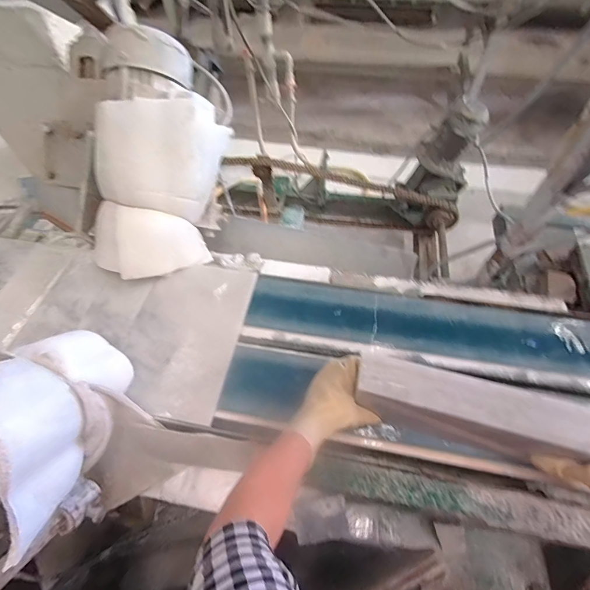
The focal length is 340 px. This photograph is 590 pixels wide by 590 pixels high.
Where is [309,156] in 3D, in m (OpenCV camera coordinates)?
(0.088, -0.822, 2.001)

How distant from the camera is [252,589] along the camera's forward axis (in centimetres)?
22.3

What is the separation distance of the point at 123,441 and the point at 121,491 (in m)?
0.075

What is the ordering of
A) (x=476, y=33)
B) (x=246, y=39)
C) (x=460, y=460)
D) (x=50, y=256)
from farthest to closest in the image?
1. (x=476, y=33)
2. (x=246, y=39)
3. (x=50, y=256)
4. (x=460, y=460)

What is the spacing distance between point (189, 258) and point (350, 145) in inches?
74.88

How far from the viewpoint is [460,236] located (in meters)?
1.756

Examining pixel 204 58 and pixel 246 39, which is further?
pixel 246 39

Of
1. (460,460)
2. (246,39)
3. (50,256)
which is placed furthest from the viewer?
(246,39)

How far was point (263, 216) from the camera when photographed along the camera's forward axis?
5.193 feet

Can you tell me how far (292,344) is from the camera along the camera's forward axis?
609 millimetres

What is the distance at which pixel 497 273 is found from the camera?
2.137 feet

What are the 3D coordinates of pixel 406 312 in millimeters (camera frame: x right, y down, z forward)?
(208, 33, 633)

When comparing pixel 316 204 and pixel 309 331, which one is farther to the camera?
pixel 316 204

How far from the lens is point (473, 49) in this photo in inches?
82.28

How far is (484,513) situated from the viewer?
45.7 centimetres

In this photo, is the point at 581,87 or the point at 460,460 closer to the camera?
the point at 460,460

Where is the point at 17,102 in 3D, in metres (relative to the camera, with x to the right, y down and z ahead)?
(-1.233, -0.857, 1.500)

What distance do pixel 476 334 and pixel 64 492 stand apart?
0.665m

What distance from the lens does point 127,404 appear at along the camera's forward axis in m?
0.514

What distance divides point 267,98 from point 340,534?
1873 millimetres

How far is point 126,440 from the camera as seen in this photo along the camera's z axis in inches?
21.48

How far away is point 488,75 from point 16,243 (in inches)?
108.36

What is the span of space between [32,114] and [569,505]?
2.206m
